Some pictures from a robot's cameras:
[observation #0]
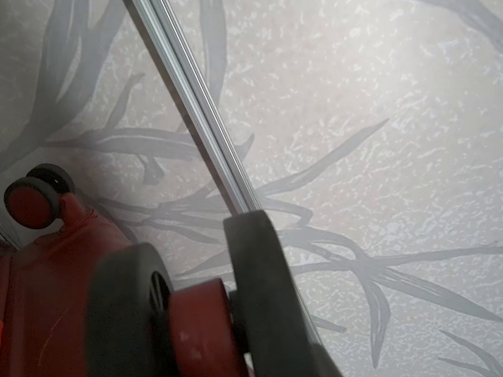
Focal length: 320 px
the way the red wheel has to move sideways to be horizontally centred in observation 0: right.
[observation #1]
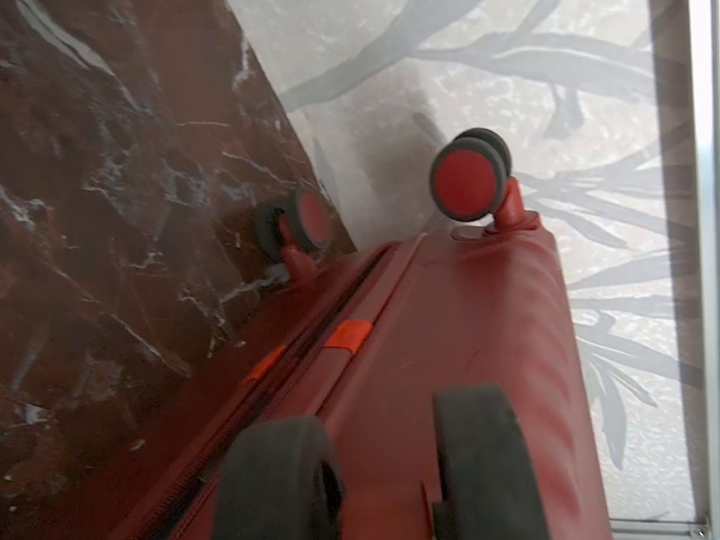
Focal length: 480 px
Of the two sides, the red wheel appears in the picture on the right.
